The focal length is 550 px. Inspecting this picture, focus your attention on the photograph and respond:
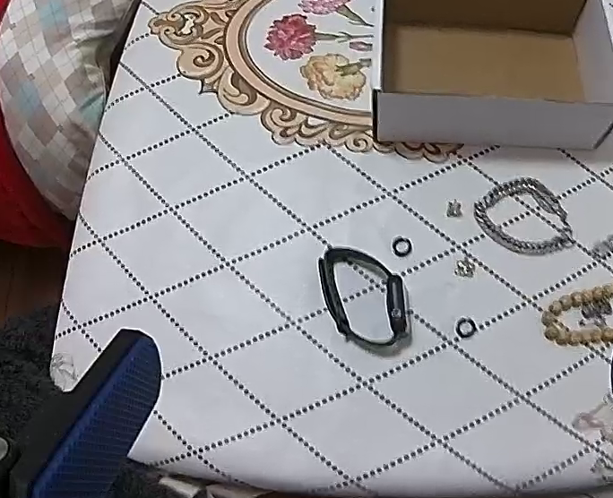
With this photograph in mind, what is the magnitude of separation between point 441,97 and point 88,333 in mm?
309

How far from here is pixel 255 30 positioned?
1.492 ft

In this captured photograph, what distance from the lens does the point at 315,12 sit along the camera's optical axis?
17.88 inches

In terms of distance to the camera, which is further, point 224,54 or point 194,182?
point 224,54

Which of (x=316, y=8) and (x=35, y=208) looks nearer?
(x=316, y=8)

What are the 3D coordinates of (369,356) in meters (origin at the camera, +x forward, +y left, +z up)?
(0.369, -0.042, -0.074)

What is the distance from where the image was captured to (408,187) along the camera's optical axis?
0.399 metres

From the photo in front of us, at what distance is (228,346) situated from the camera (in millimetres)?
382

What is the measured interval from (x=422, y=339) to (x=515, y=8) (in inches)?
10.99

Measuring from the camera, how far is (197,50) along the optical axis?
1.494 feet

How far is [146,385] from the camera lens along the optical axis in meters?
0.112

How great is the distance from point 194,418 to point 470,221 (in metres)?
0.243

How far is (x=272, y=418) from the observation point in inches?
14.38

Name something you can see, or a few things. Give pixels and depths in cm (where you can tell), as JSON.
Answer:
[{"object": "wooden bead bracelet", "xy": [603, 315]}, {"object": "diamond-patterned table", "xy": [235, 192], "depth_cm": 41.3}, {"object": "empty white cardboard box", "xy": [499, 107], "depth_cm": 34.6}, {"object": "silver chain bracelet", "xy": [523, 216]}, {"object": "black band", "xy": [363, 298]}]

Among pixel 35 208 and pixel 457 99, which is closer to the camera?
pixel 457 99

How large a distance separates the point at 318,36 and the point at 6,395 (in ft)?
1.258

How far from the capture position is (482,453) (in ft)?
1.122

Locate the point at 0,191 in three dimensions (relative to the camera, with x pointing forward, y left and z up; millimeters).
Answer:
(566, 358, 54)
